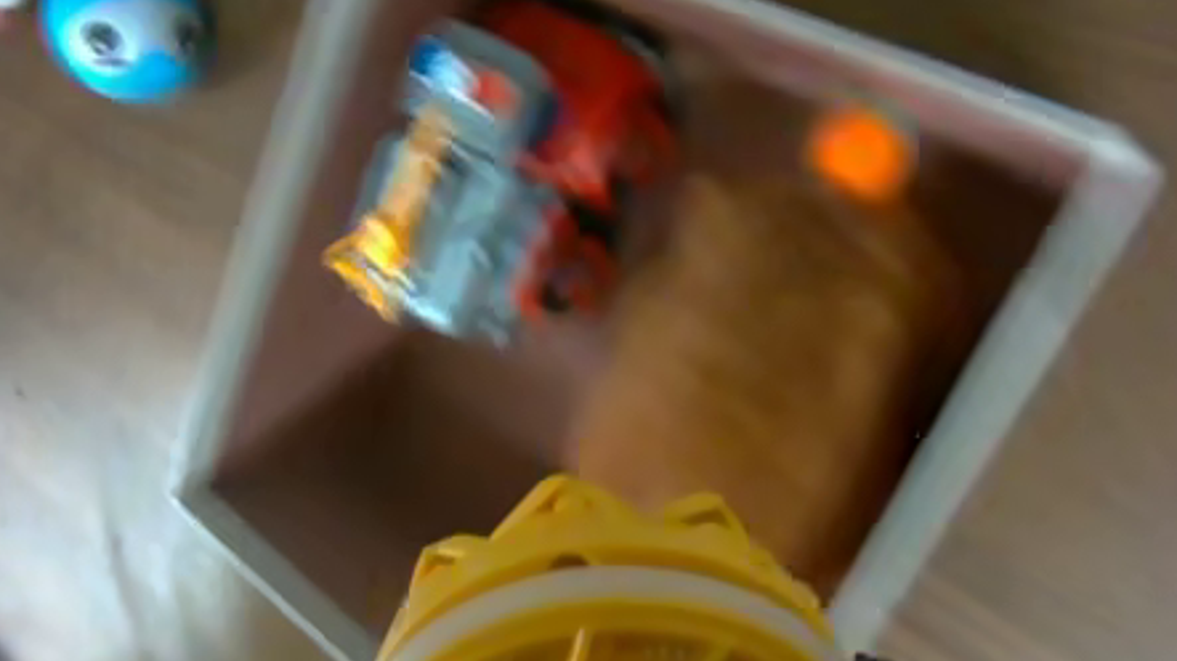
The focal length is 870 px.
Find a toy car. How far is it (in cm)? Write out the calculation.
Pixel: (516, 157)
Endpoints: (443, 333), (582, 11)
Apparent size = sqrt((582 - 443)^2 + (333 - 11)^2) = 351 px
Physical size ≈ 10.2 cm
Distance from the camera = focal length * physical size / apparent size = 870 * 10.2 / 351 = 25.3 cm
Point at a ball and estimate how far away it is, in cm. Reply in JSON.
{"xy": [120, 9], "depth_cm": 34.3}
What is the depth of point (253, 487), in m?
0.29
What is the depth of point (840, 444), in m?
0.19
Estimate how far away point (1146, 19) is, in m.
0.22
